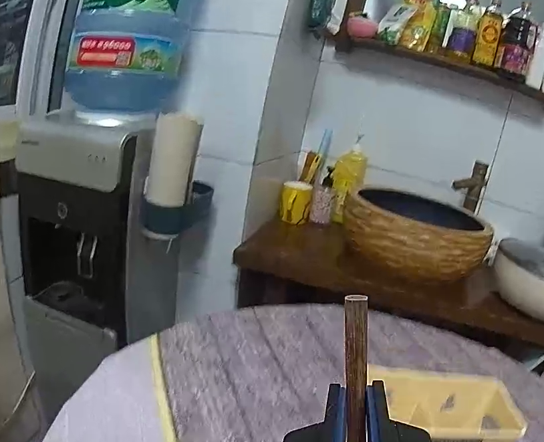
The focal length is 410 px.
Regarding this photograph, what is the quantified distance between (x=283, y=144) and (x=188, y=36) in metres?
0.39

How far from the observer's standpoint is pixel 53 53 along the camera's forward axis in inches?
32.69

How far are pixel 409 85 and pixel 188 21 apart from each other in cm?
67.0

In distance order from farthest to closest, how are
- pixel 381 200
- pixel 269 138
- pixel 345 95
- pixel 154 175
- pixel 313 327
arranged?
pixel 345 95 → pixel 381 200 → pixel 269 138 → pixel 154 175 → pixel 313 327

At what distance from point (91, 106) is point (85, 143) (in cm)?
12.4

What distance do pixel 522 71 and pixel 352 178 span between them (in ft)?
1.92

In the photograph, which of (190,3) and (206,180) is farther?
(206,180)

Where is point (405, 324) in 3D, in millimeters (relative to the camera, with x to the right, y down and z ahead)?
(234, 181, 677)

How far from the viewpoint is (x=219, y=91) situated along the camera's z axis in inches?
35.36

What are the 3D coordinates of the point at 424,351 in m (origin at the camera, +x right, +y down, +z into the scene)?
(0.241, 0.206, 0.598)

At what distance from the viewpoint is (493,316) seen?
761mm

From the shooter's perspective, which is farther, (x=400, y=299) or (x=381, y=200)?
(x=381, y=200)

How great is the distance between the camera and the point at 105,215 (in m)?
0.73

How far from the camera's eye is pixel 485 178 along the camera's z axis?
1055mm

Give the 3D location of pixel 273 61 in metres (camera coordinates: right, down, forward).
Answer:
(-0.009, -0.347, 0.848)

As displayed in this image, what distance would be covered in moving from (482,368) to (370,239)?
0.39 meters

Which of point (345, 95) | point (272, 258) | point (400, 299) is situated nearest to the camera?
point (400, 299)

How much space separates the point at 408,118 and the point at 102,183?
0.87 metres

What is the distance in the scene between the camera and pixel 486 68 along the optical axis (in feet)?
3.20

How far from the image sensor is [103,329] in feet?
2.63

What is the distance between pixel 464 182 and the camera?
103.2 centimetres

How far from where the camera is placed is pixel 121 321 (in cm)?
81.6

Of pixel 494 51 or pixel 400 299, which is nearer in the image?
pixel 400 299
